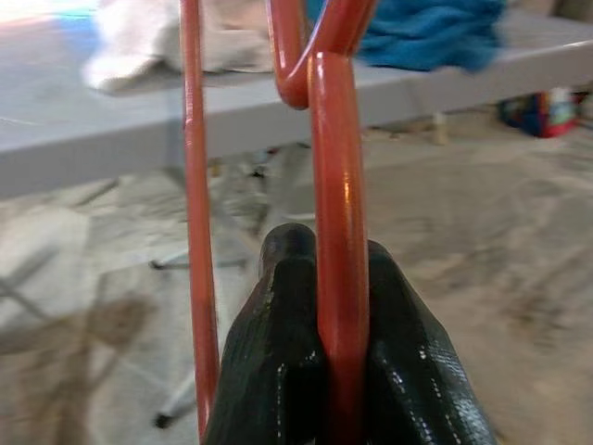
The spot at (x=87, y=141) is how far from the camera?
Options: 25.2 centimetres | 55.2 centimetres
25.2 centimetres
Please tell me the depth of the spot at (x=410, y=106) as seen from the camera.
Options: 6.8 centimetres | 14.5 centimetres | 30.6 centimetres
30.6 centimetres
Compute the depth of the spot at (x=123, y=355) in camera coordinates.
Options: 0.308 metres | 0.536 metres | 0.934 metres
0.934 metres
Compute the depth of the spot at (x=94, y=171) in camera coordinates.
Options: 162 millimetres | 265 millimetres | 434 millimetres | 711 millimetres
265 millimetres
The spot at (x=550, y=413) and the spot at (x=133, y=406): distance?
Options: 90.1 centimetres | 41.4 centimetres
90.1 centimetres
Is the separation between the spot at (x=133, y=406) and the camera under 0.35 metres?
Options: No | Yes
No
